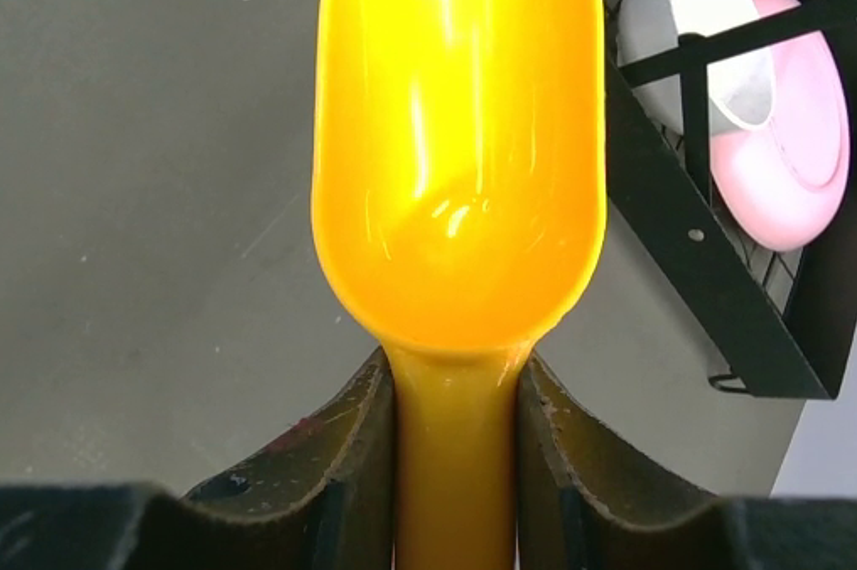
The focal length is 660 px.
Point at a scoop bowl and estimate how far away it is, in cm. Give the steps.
Position in the image: (459, 107)
Edges: (318, 258), (598, 258)
Apparent size = 598 - 318 = 280 px
Physical size ≈ 4.9 cm
Distance from the camera = focal length · physical size / apparent size = 660 · 4.9 / 280 = 11.6 cm
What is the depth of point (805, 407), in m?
0.547
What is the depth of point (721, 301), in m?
0.375
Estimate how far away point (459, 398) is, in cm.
11.5
